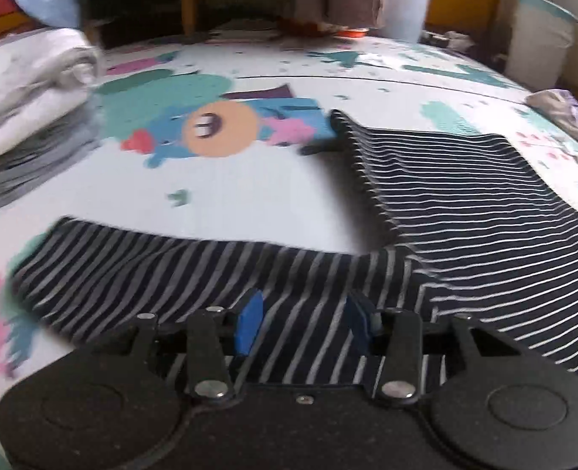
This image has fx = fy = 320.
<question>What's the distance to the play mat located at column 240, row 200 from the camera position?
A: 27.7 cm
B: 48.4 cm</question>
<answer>A</answer>
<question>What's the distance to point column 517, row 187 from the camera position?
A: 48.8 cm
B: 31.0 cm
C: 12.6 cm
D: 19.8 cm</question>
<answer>B</answer>
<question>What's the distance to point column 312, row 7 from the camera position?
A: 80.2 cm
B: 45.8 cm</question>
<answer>A</answer>
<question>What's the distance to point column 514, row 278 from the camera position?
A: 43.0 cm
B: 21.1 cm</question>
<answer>B</answer>
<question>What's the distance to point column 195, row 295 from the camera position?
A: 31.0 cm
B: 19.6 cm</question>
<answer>B</answer>
